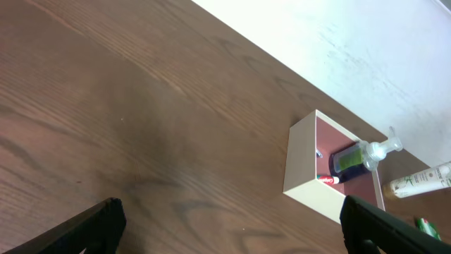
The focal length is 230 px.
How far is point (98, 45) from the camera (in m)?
0.435
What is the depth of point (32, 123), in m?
0.318
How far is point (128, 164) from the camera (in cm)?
35.4
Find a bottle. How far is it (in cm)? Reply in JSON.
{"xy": [354, 161], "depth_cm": 52.7}
